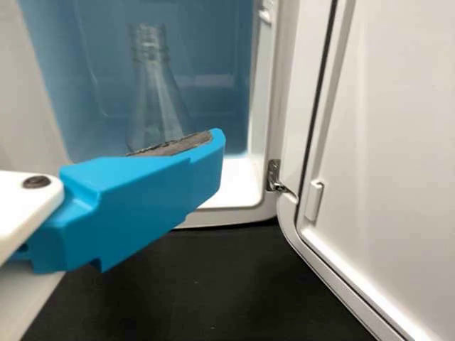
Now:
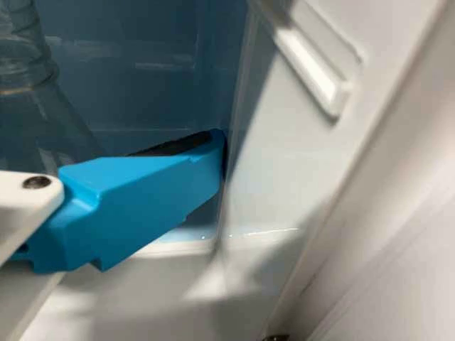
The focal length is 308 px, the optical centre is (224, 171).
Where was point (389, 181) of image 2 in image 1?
[289, 41]
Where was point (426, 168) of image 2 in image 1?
[296, 33]
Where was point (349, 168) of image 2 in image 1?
[275, 37]
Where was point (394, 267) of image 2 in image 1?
[296, 72]
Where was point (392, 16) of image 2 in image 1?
out of view
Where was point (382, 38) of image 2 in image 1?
out of view
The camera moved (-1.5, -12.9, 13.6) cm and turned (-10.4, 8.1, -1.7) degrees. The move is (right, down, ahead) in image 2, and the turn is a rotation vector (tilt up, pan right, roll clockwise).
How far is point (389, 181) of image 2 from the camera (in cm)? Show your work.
Same point in image 1: (289, 41)
Lens distortion: small
Without the rotation = (289, 41) rotated by (10.4, -8.1, 1.7) degrees = (254, -26)
Shift in y = -26 - 181 = -207 px
Pixels from centre = -26 - 171 = -197 px
Depth = (focal length × move down - pixels from centre × move ahead) / shift = (308 × (-12.9) - (-197) × 13.6) / (-207) = (-3973.2 - (-2679.2)) / (-207) = -1294 / (-207) = 6.3 cm
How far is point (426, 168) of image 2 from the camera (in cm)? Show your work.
Same point in image 1: (296, 33)
Lens distortion: small
Without the rotation = (296, 33) rotated by (10.4, -8.1, 1.7) degrees = (261, -34)
Shift in y = -34 - 168 = -202 px
Pixels from centre = -34 - 171 = -205 px
Depth = (focal length × move down - pixels from centre × move ahead) / shift = (308 × (-12.9) - (-205) × 13.6) / (-202) = (-3973.2 - (-2788)) / (-202) = -1185.2 / (-202) = 5.9 cm
